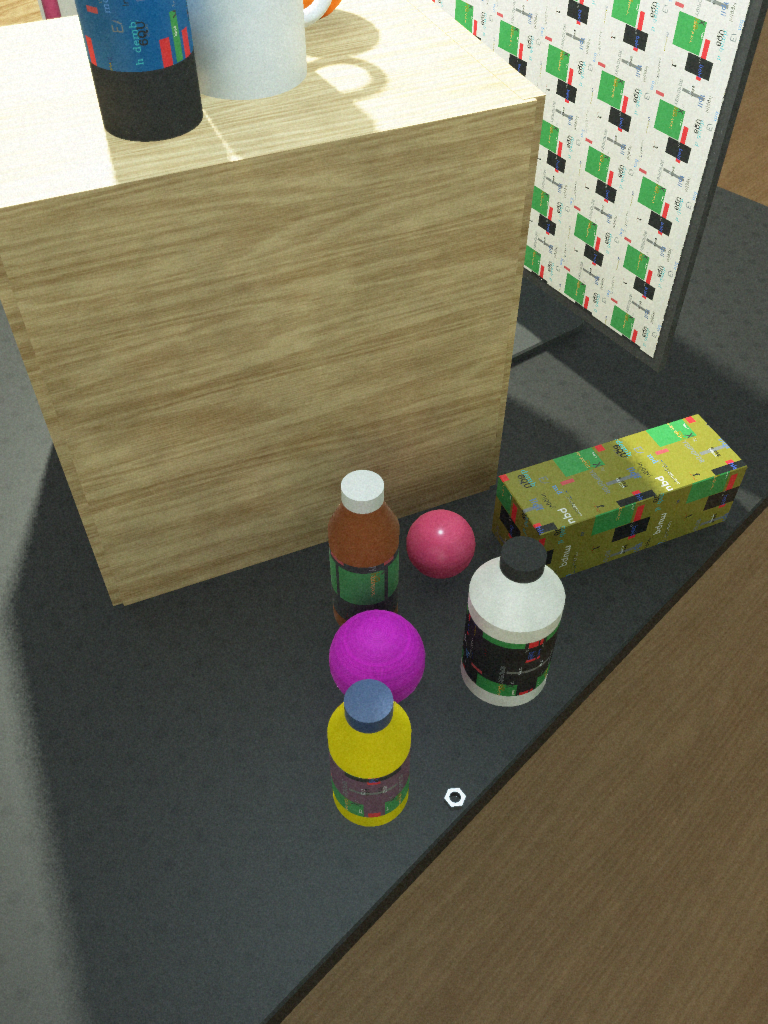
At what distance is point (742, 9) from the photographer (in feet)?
2.004

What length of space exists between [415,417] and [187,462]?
18.3 cm

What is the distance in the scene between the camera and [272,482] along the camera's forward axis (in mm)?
725

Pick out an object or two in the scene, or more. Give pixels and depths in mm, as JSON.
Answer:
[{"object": "bottle", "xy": [363, 548], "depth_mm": 660}]

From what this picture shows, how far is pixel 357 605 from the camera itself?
2.322 feet

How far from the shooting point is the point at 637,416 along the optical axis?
909mm

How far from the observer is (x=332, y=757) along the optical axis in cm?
58.8

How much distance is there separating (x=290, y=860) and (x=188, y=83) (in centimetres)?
48.8

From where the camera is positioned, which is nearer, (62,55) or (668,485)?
(62,55)

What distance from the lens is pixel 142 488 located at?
67.5 cm

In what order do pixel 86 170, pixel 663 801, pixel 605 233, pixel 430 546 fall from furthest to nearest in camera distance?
pixel 663 801
pixel 605 233
pixel 430 546
pixel 86 170

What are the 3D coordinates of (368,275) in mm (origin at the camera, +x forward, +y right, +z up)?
(622, -10, 158)

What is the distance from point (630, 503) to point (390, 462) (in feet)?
0.640

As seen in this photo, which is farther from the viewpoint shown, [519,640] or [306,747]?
[306,747]

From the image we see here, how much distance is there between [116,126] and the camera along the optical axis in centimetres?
54.2

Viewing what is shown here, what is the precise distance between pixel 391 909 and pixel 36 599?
836 mm

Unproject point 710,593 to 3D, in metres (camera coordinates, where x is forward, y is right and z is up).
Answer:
(1.738, 0.610, -0.152)

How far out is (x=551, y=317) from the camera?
999 mm
